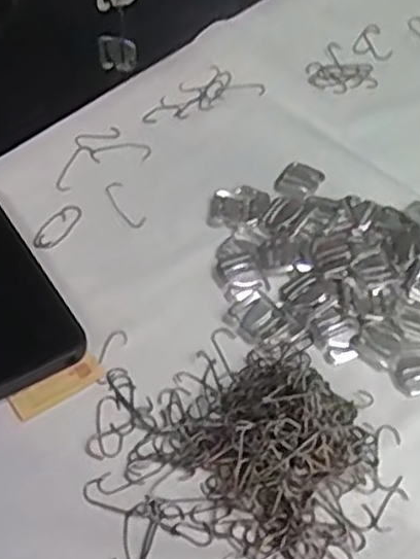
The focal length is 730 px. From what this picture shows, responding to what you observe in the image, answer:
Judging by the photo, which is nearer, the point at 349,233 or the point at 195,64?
the point at 349,233

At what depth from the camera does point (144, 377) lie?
459 millimetres

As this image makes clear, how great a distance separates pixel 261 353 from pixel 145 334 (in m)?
0.08

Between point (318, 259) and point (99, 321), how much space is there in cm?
15.8

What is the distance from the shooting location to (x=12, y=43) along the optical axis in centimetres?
69.3

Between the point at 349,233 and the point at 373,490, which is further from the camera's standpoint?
the point at 349,233

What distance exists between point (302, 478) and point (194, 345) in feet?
0.39

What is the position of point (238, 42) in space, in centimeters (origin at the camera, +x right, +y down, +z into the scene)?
(2.4, -21.2, 69.0)

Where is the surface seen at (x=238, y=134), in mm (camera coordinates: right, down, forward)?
(22, -116, 611)

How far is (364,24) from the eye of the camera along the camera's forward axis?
28.16 inches

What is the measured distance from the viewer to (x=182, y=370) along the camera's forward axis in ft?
1.51

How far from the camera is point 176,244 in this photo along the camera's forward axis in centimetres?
53.2

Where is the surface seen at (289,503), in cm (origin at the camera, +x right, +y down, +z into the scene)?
(4.4, 12.4, 39.5)

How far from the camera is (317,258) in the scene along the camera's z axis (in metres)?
0.52

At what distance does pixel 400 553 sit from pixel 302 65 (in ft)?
1.43

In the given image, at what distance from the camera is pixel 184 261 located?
521mm

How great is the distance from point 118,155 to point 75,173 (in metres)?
0.04

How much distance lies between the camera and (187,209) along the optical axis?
21.75 inches

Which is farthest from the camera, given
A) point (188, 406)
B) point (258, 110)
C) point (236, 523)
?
point (258, 110)

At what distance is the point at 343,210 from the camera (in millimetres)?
548

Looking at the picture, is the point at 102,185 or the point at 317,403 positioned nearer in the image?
the point at 317,403

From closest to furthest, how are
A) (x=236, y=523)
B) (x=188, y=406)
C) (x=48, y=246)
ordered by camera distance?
(x=236, y=523)
(x=188, y=406)
(x=48, y=246)

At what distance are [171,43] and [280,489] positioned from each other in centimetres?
44.5
